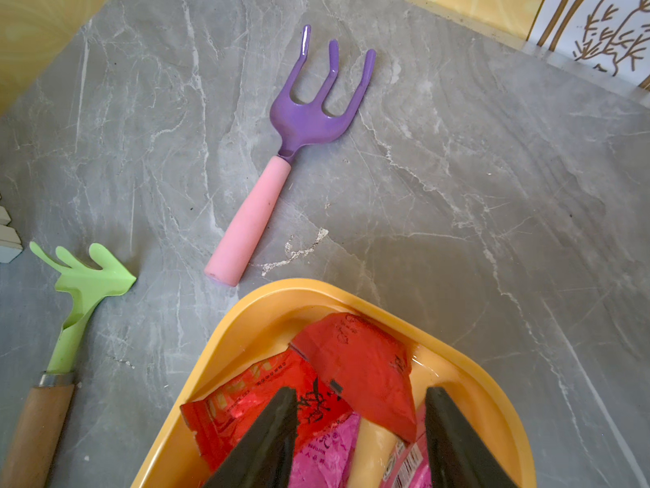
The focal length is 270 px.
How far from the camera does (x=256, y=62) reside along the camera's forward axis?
282 mm

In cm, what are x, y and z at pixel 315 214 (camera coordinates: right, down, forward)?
(-0.6, -2.2, 22.7)

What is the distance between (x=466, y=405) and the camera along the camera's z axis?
127 mm

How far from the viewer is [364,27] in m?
0.26

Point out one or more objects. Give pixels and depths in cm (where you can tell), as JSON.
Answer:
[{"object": "purple toy fork", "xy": [295, 135], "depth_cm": 23.7}, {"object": "green rake", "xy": [80, 291], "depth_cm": 25.2}, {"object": "red sachet", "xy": [358, 359]}]

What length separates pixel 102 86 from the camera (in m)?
0.32

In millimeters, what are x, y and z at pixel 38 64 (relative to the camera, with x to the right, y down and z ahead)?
(-327, -193, 357)

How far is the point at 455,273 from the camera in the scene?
19.1 centimetres

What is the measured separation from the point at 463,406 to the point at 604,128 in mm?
229

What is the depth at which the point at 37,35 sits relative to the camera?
36.6cm

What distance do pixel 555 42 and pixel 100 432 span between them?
0.47 metres

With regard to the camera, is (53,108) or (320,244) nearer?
(320,244)

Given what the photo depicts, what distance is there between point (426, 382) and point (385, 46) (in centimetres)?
27.0

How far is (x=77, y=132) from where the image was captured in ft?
1.01

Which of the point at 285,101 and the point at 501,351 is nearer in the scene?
the point at 501,351

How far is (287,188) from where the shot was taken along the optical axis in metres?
0.24

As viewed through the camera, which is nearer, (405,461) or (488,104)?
(405,461)

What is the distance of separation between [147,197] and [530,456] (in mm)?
322
